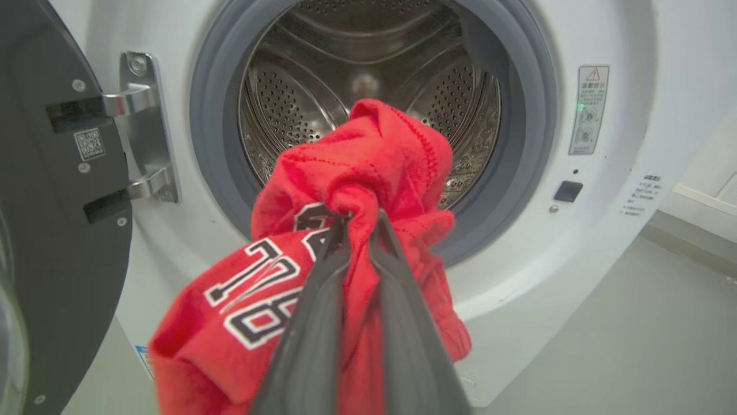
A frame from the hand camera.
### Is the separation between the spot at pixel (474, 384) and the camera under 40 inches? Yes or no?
yes

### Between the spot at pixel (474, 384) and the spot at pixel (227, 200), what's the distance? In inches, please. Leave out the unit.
19.1

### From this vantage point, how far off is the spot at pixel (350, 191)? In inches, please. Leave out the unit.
3.8

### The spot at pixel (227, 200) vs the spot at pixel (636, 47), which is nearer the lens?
spot at pixel (636, 47)

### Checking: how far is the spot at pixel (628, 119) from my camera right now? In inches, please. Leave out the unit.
9.7

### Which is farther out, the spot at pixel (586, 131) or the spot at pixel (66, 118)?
spot at pixel (586, 131)

